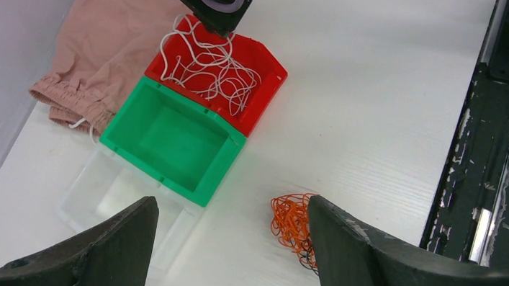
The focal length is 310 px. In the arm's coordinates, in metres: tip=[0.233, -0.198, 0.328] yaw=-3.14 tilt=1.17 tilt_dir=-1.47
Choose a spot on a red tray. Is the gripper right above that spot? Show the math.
Red tray: pixel (250, 54)
Going straight down, the gripper lands at: (286, 232)
Error right in the image ≈ -0.039 m
Error up in the image ≈ 0.267 m
Image right, in the arm's axes = (cos(yaw), sin(yaw)) = (cos(-3.14), sin(-3.14)) = (-1.000, -0.002)
Image up, in the arm's axes = (-sin(yaw), cos(yaw)) = (0.002, -1.000)
Move = error right · image right + error up · image up = -0.039 · (-1.000, -0.002) + 0.267 · (0.002, -1.000) = (0.040, -0.267) m
Target = tip + move = (0.233, -0.198) + (0.040, -0.267) = (0.273, -0.465) m
Distance to move = √(0.040² + (-0.267)²) = 0.270 m
Lined up (within 0.02 m)? 0.270 ≥ 0.02, so no
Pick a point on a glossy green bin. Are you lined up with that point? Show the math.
Glossy green bin: pixel (174, 139)
Going straight down, the gripper lands at: (286, 232)
Error right in the image ≈ -0.179 m
Error up in the image ≈ 0.156 m
Image right, in the arm's axes = (cos(yaw), sin(yaw)) = (cos(-3.14), sin(-3.14)) = (-1.000, -0.002)
Image up, in the arm's axes = (-sin(yaw), cos(yaw)) = (0.002, -1.000)
Move = error right · image right + error up · image up = -0.179 · (-1.000, -0.002) + 0.156 · (0.002, -1.000) = (0.179, -0.156) m
Target = tip + move = (0.233, -0.198) + (0.179, -0.156) = (0.412, -0.354) m
Distance to move = √(0.179² + (-0.156)²) = 0.237 m
Lined up (within 0.02 m)? 0.237 ≥ 0.02, so no
